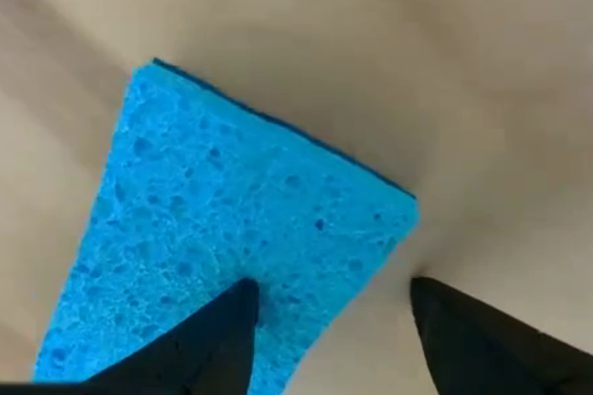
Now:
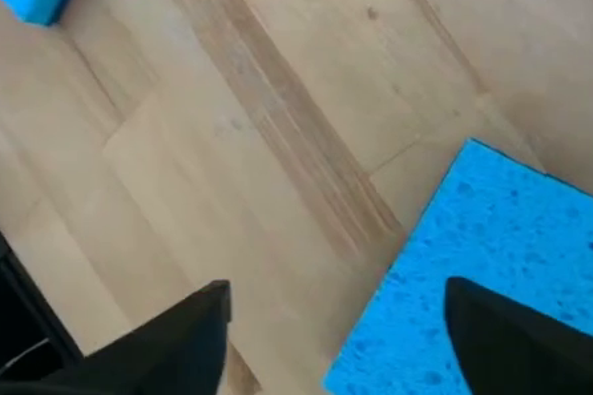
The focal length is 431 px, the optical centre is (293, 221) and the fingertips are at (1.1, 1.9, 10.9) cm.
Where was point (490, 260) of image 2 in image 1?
[203, 242]
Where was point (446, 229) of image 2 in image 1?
[133, 205]
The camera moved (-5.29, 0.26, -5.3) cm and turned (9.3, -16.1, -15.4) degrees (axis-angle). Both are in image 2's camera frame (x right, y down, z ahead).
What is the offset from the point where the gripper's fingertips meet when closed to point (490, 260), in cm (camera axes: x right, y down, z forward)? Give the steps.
In image 1: (203, 242)
Lens distortion: small
Corrected for the turn = (203, 242) rotated by (-9.3, 16.1, 15.4) degrees = (312, 303)
Disparity in x = 312 - 490 = -178 px
Pixels from centre = 312 - 293 = 19 px
Depth = (focal length * move right - pixels from centre * move ahead) / disparity = (431 * (-5.29) - 19 * (-5.3)) / (-178) = (-2279.99 - (-100.7)) / (-178) = -2179.29 / (-178) = 12.2 cm
Right of the camera = (x - centre x) * depth / focal length = (490 - 293) * 12.2 / 431 = 5.6 cm
Down from the camera = (y - centre y) * depth / focal length = (260 - 221) * 12.2 / 431 = 1.1 cm
From the fingertips = (right, down, depth) - fingertips = (5.6, 1.1, 12.2) - (1.1, 1.9, 10.9) = (4.5, -0.8, 1.3) cm
Would closing now pinch that exact spot? maybe
